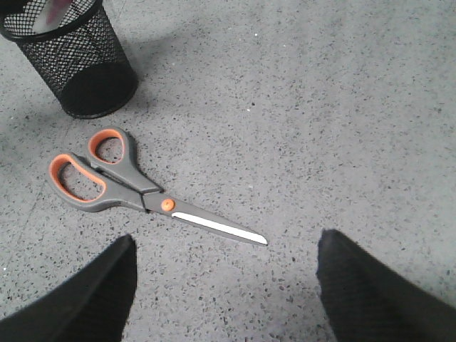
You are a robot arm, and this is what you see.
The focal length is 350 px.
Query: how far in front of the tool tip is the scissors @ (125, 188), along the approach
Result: approximately 15.9cm
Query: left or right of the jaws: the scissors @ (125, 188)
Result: left
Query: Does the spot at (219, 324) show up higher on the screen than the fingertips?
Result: no
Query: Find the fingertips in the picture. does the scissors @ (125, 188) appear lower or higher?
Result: higher
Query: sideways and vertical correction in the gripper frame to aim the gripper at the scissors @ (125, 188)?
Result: left: 8.3cm, then down: 4.6cm
